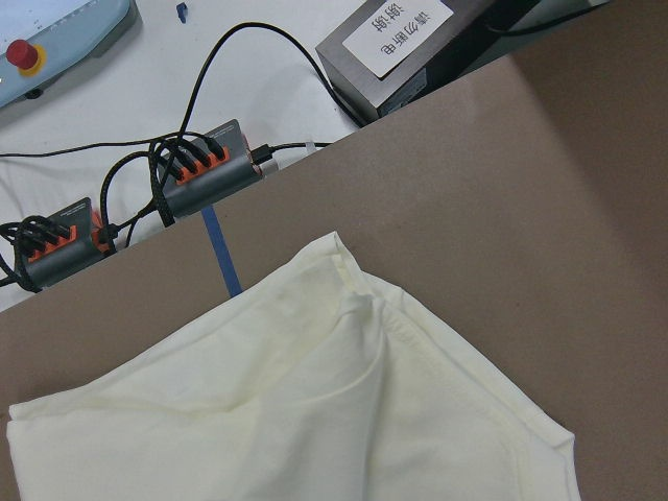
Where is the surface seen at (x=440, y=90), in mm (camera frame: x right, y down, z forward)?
(75, -113, 343)

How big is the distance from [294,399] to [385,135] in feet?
0.628

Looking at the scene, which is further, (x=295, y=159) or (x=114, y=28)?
(x=114, y=28)

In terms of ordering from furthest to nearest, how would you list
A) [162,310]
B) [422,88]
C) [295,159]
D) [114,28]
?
[114,28] → [295,159] → [422,88] → [162,310]

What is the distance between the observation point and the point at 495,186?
0.325m

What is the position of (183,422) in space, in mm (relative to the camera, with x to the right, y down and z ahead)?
(-99, 113, 315)

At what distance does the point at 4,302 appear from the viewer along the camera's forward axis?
1.669 ft

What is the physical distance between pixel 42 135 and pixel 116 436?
0.391 m

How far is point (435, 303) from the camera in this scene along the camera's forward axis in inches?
12.65

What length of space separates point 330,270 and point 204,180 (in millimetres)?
200

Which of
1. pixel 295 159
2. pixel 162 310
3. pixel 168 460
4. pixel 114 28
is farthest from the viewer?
pixel 114 28

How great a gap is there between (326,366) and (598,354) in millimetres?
167

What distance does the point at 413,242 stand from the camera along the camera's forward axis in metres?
0.330

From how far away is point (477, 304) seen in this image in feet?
1.034

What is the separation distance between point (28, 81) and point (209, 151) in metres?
0.239

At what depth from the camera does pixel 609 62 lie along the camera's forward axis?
0.322 metres

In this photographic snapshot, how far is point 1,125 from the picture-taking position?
56.0cm

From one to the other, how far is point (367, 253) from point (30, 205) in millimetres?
412

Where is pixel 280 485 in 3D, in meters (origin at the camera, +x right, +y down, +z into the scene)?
(-0.032, 0.137, 0.279)

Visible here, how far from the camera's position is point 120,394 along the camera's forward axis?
338 millimetres

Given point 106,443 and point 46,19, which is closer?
point 106,443

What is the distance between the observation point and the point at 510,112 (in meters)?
0.331
